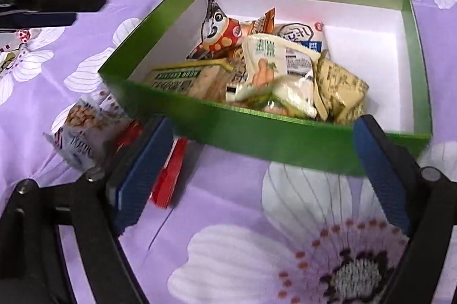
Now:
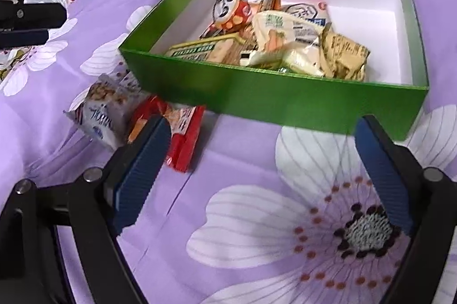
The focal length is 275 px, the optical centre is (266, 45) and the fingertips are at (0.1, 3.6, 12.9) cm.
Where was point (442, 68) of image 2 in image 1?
[445, 99]
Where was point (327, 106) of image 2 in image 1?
[319, 147]
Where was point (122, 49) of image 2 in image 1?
[102, 73]
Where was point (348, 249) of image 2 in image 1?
[334, 296]
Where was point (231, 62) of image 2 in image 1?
[216, 93]
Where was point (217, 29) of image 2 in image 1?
[205, 51]
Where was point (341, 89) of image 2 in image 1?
[335, 133]
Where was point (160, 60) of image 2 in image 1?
[140, 89]
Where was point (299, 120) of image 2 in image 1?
[289, 156]
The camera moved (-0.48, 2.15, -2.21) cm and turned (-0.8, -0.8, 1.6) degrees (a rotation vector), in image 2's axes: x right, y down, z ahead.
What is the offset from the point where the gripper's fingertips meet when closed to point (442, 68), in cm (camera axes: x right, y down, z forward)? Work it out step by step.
Same point in image 1: (445, 99)
Lens distortion: too large to triangulate
Depth by eye ≈ 24.9 cm
Right of the camera ≈ 18.8 cm
Down from the camera ≈ 2.4 cm
From the fingertips = (right, down, depth) - fingertips = (18.8, 2.4, 24.9) - (0.1, 3.6, 12.9) = (18.7, -1.2, 12.0) cm
Between the fingers? no
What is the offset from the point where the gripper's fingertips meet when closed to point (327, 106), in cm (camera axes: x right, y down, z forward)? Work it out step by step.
Same point in image 1: (319, 147)
Lens distortion: too large to triangulate
Depth by eye ≈ 19.8 cm
Right of the camera ≈ 4.6 cm
Down from the camera ≈ 4.5 cm
From the fingertips = (right, down, depth) - fingertips = (4.6, 4.5, 19.8) - (0.1, 3.6, 12.9) = (4.5, 0.9, 6.9) cm
Between the fingers? no
